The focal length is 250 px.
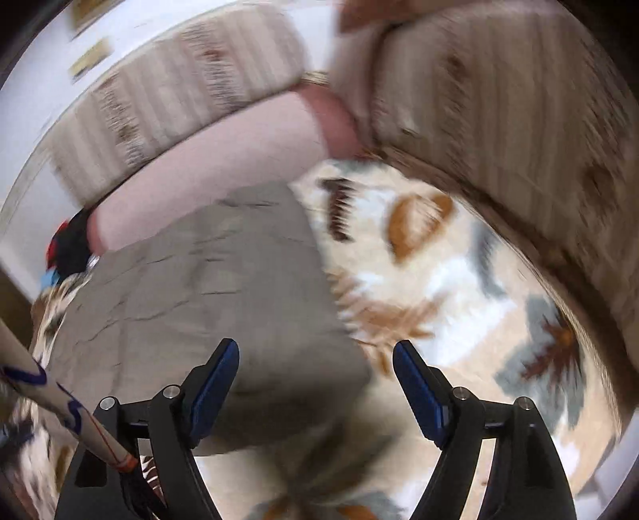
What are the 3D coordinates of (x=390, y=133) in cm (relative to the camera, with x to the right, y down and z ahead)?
(16.0, -30.4, 44.3)

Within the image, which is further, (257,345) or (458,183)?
(458,183)

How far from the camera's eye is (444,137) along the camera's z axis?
325 mm

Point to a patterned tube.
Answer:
(60, 404)

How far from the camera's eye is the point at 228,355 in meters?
0.10

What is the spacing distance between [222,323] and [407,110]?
473 millimetres

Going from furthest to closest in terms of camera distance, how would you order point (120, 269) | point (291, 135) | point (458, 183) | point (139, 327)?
point (291, 135) > point (458, 183) > point (120, 269) > point (139, 327)

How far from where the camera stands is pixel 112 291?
0.22m

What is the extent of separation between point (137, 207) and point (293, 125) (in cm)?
42.1

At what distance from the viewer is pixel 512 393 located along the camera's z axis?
0.14 metres

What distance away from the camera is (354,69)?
433mm

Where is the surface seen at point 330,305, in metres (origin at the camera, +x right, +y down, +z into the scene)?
(0.011, 0.021, 0.179)

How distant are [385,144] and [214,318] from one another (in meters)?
0.49

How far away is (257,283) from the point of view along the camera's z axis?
203 mm

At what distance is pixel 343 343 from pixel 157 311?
175 millimetres

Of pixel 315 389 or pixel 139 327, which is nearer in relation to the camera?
pixel 315 389

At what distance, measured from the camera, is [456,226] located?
295 millimetres

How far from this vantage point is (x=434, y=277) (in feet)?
0.85
